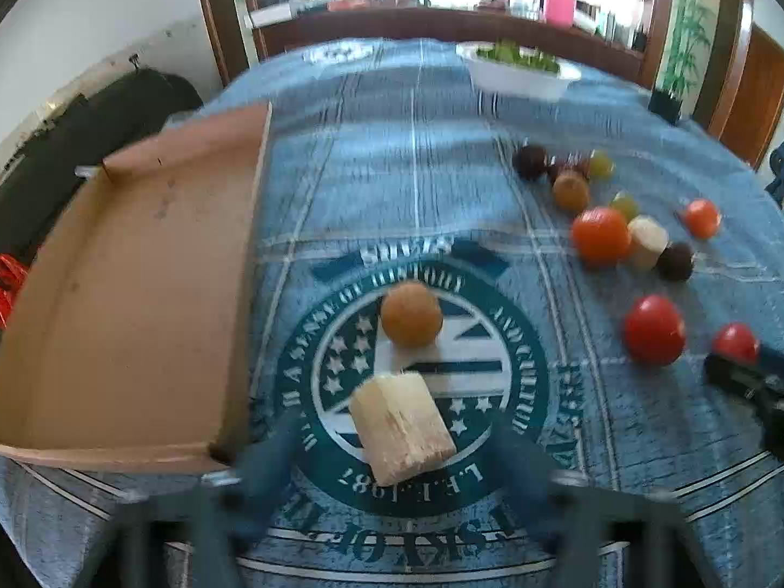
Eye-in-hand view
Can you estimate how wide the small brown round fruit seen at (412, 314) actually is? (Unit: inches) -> My estimate is 1.0 in.
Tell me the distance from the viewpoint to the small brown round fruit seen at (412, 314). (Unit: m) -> Estimated at 0.133 m.
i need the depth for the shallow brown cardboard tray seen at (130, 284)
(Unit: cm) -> Looks like 16.7 cm.
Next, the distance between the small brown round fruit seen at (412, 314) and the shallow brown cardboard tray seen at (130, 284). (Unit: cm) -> My estimate is 18.6 cm.
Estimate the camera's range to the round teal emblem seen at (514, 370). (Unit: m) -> It's roughly 0.136 m from the lens.
